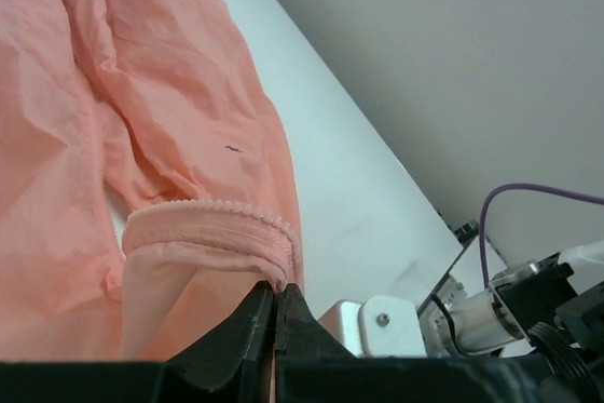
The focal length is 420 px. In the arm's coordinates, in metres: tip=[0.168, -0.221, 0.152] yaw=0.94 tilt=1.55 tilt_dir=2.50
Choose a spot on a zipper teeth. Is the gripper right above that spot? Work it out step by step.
Zipper teeth: pixel (217, 205)
Going straight down, the gripper lands at: (276, 291)
Offset right in the image: about -0.031 m
Offset up in the image: about 0.015 m
Image right, in the arm's axes = (cos(yaw), sin(yaw)) = (cos(0.94), sin(0.94)) = (0.590, 0.808)
Image up, in the arm's axes = (-sin(yaw), cos(yaw)) = (-0.808, 0.590)
Move = offset right * image right + offset up * image up = -0.031 * (0.590, 0.808) + 0.015 * (-0.808, 0.590) = (-0.030, -0.016) m
Target = tip + move = (0.168, -0.221) + (-0.030, -0.016) = (0.138, -0.237) m
Length of the move = sqrt((-0.030)^2 + (-0.016)^2) = 0.034 m
Lined up (within 0.02 m)? 0.034 >= 0.02, so no
